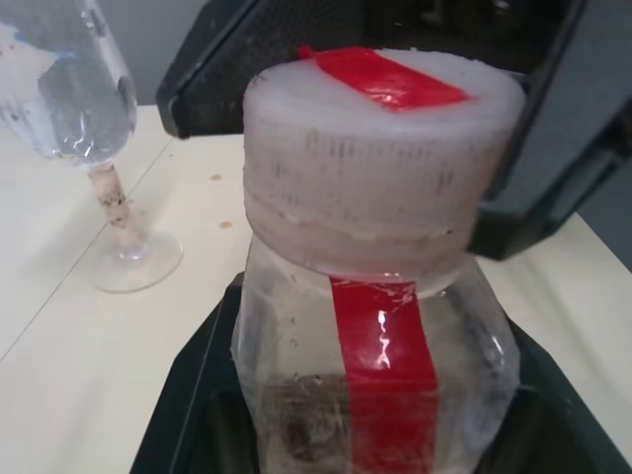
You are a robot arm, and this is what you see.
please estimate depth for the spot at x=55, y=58 20.1 cm.
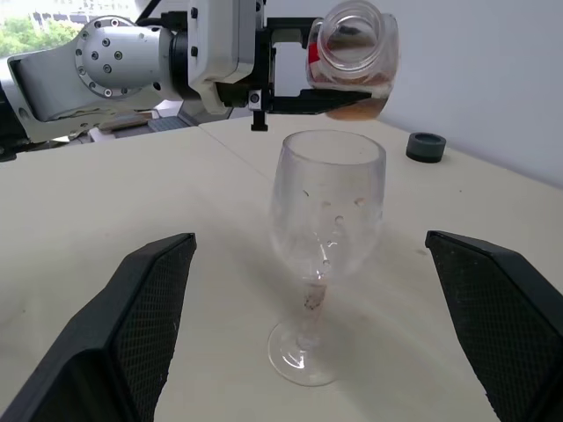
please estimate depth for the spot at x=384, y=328 30.0 cm.
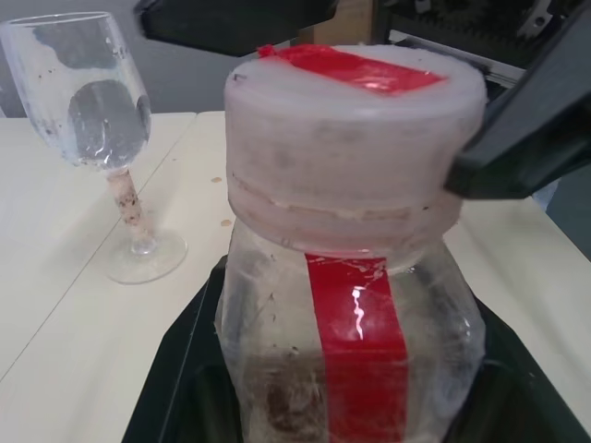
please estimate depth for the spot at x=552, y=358 22.1 cm.
